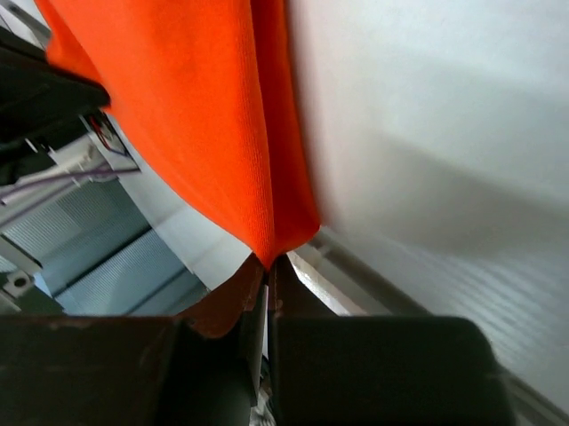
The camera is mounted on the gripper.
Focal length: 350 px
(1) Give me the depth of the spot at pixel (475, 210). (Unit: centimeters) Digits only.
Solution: 7.9
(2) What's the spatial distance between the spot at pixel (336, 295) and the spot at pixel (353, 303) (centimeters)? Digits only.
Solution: 1.1
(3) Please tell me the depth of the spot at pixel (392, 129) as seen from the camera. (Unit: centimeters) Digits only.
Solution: 8.2
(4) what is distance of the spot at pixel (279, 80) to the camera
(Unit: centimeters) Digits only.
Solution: 10.6
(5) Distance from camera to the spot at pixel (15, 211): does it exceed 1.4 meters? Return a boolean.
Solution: false
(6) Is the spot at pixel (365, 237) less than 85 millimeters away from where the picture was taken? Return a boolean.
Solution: false
